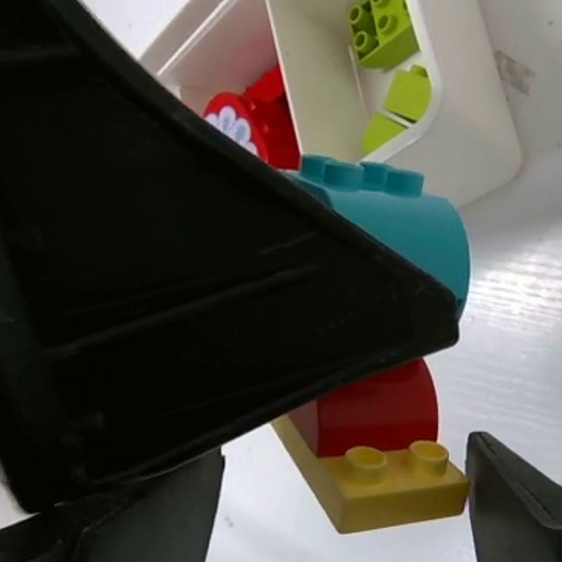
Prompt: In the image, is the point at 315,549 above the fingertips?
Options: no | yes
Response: no

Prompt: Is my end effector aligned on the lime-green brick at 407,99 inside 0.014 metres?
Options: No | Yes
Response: No

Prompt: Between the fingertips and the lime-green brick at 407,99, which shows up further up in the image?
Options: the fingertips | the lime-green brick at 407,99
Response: the lime-green brick at 407,99

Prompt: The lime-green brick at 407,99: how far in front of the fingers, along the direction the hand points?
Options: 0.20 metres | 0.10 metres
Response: 0.20 metres

